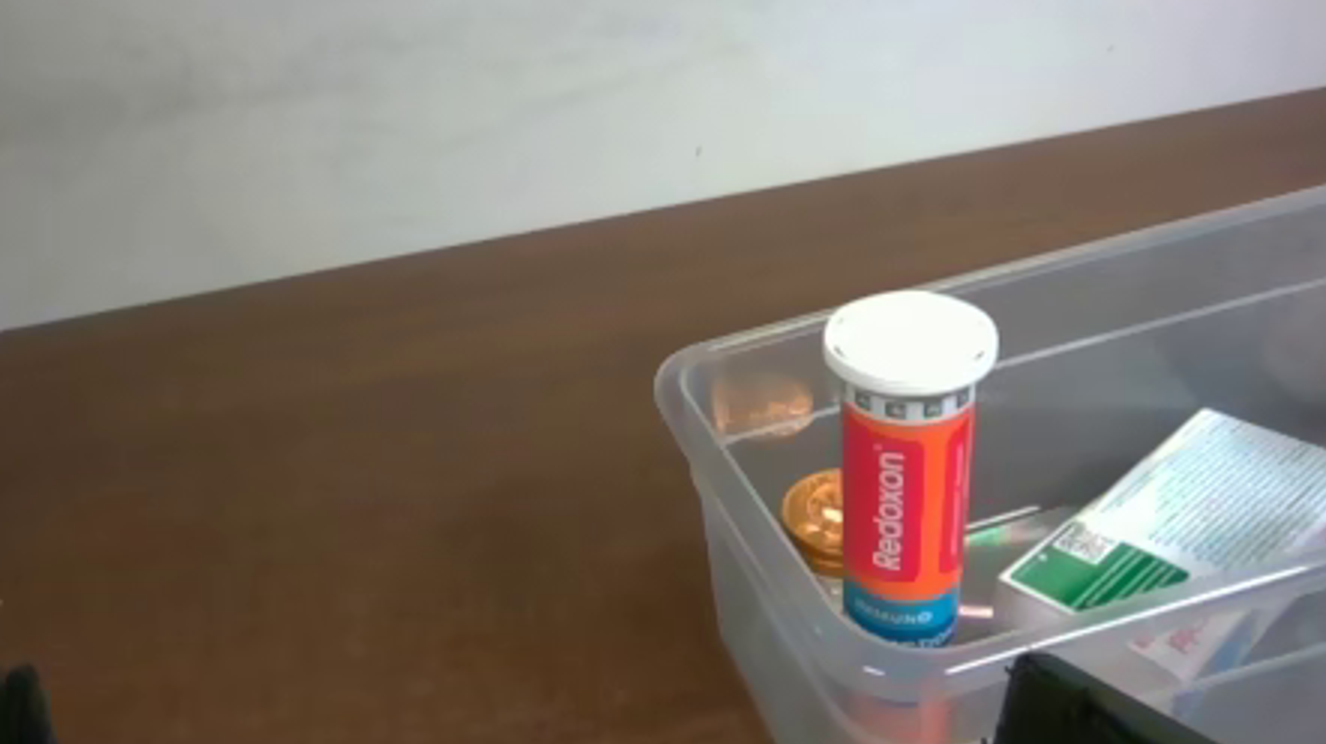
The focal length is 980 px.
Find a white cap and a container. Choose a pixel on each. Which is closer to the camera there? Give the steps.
White cap: pixel (907, 340), depth ≈ 20.6 cm
Container: pixel (1213, 310), depth ≈ 31.4 cm
Compare the depths: 20.6 < 31.4
Closer: white cap
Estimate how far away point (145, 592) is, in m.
0.39
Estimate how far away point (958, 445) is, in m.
0.21
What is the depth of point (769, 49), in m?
0.59
